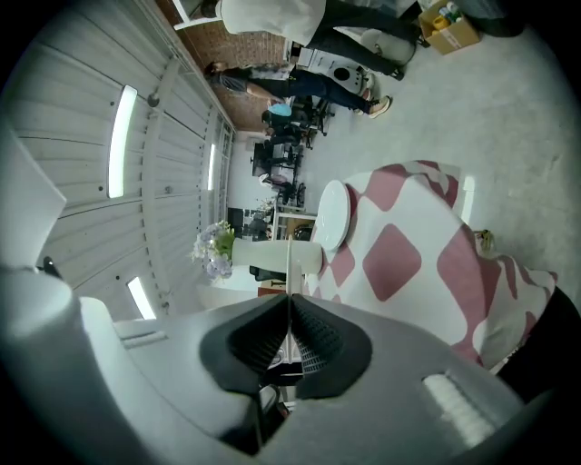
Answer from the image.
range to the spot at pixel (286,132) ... 2.79 metres
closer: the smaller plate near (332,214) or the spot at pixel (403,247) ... The spot at pixel (403,247)
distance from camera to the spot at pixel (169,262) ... 2.28 metres
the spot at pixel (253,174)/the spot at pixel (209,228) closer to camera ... The spot at pixel (209,228)
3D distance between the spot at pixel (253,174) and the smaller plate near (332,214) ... 4.91 metres
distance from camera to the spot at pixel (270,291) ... 3.53 metres
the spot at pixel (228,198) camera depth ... 4.72 metres
